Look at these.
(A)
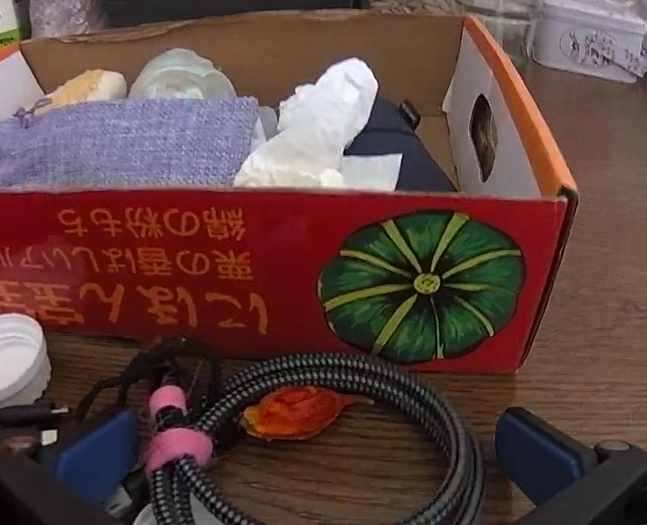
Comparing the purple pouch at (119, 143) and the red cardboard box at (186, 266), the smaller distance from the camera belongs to the red cardboard box.
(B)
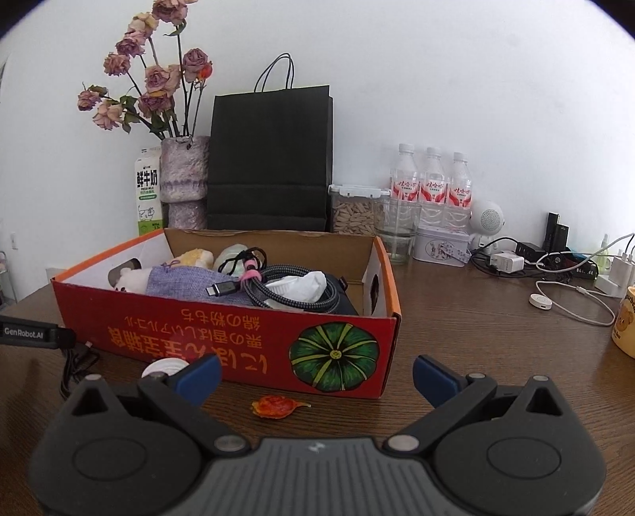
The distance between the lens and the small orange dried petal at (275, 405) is nineteen centimetres.
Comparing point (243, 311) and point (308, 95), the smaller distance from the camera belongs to point (243, 311).
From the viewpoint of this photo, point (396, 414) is nineteen centimetres away.
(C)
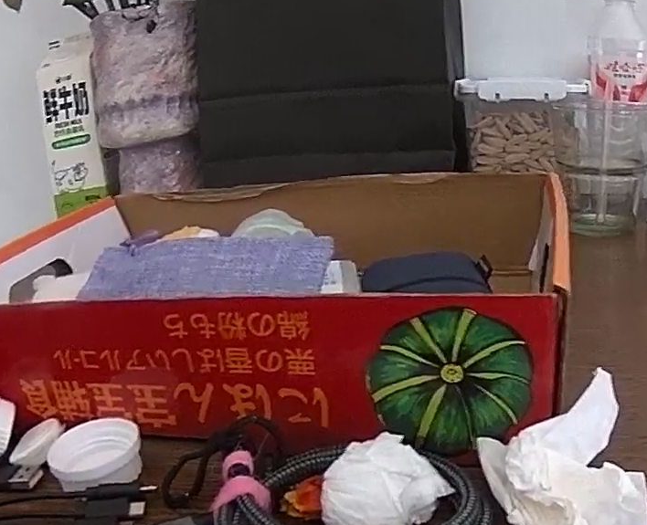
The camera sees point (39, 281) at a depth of forty-one centimetres.
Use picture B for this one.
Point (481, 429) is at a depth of five centimetres.
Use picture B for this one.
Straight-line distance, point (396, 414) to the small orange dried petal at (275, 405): nine centimetres.
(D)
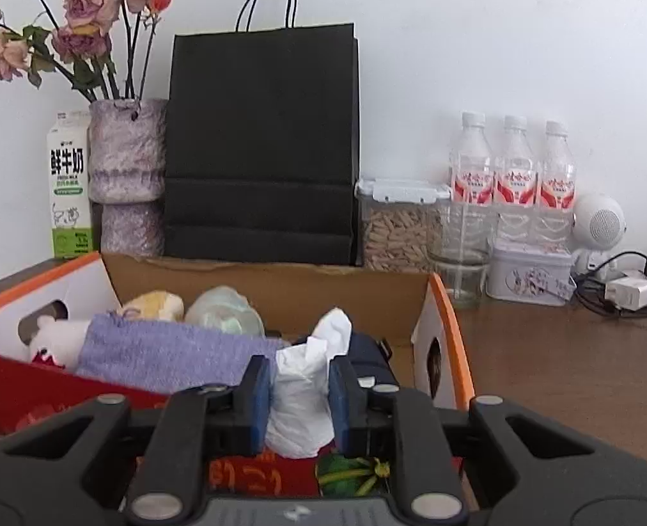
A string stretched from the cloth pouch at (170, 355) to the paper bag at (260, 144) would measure thirty-seven centimetres.
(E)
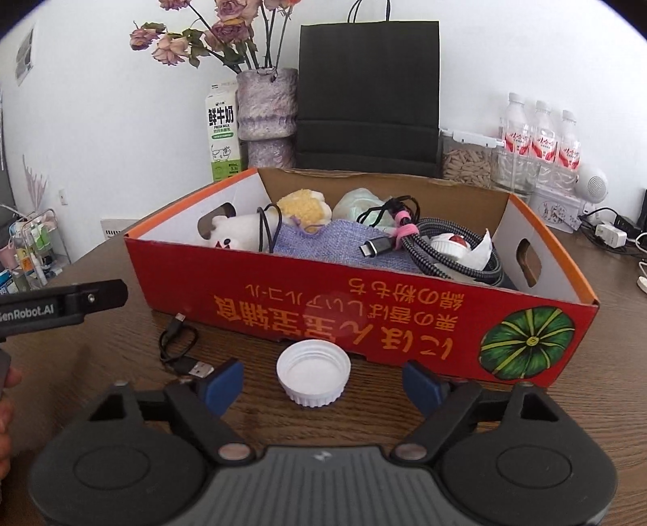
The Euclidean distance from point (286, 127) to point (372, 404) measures fifty-three centimetres.
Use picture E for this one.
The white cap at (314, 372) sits seventeen centimetres from the camera.
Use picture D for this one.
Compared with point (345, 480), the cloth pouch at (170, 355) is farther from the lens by seven centimetres.
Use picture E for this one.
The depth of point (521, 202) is twenty-six centimetres.
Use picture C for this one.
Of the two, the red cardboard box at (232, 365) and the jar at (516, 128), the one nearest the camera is the red cardboard box.
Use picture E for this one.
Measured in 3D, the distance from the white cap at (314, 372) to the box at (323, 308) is four centimetres.
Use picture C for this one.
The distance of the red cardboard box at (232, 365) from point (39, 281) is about twenty-one centimetres.
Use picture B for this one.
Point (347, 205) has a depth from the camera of fifty-five centimetres.
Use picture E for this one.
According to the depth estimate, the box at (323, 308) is seventeen centimetres from the camera.
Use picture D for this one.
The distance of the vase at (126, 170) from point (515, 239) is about fifty-four centimetres.
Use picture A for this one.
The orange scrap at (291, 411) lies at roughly sixteen centimetres from the camera.
